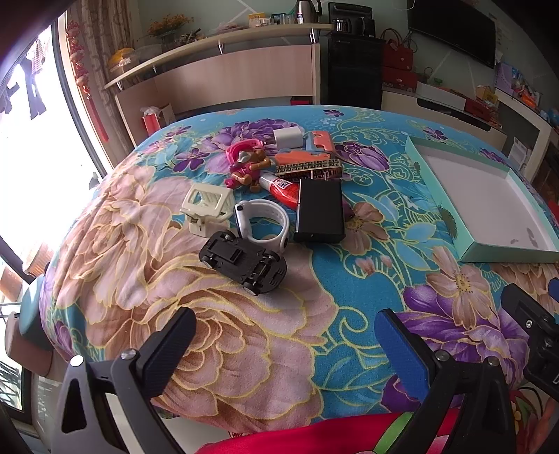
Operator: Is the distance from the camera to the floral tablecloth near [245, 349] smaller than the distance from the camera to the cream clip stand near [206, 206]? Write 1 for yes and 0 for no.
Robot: 1
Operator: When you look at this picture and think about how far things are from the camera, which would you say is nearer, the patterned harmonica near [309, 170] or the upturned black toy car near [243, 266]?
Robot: the upturned black toy car
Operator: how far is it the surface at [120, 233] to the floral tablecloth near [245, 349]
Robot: 22.6 cm
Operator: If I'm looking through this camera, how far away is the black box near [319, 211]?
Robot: 17.4 cm
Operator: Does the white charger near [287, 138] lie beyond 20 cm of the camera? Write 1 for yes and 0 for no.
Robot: 1
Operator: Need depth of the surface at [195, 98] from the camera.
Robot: 125.7 cm
